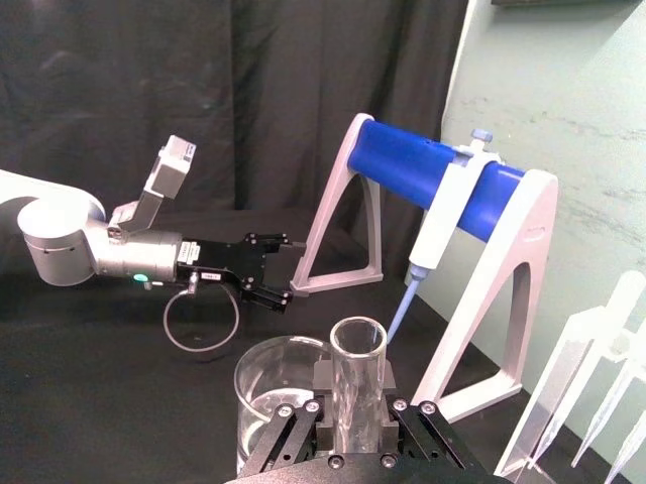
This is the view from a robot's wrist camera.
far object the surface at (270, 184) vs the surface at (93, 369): The surface at (270, 184)
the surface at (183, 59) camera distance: 735 millimeters
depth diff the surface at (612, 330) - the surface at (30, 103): -400 millimeters
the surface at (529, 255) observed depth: 357 millimeters
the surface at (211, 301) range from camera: 574 millimeters
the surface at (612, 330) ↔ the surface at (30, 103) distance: 878 millimeters
